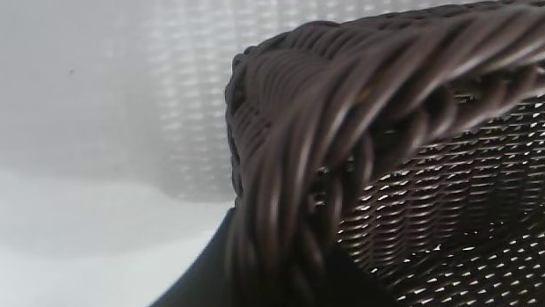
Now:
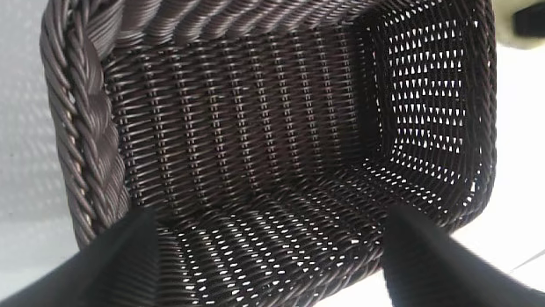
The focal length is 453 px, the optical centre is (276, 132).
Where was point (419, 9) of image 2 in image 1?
out of view
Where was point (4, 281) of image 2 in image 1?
[98, 234]
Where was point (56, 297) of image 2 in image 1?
on the gripper
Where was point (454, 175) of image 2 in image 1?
out of view
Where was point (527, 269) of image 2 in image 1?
out of view
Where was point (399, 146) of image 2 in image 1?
out of view
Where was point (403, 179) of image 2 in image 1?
out of view
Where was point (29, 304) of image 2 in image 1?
on the gripper
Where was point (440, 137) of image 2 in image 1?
out of view
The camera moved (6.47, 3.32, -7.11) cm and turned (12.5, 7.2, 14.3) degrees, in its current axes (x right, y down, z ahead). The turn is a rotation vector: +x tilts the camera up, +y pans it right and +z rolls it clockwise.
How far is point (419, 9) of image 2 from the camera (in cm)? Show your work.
Match in image 1: out of view, so can't triangulate
Estimated depth ≈ 32.8 cm
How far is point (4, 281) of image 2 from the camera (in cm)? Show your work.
Match in image 1: (98, 234)
Lens distortion: small
Without the rotation = (98, 234) rotated by (-12.5, -7.2, -14.3) degrees = (58, 411)
Parallax in y = 411 − 281 = 130 px
Pixels from centre = 411 − 132 = 279 px
Depth = (focal length × move down − pixels from centre × move ahead) ÷ parallax = (453 × 3.32 − 279 × (-7.11)) ÷ 130 = (1503.96 − (-1983.69)) ÷ 130 = 3487.65 ÷ 130 = 26.8 cm
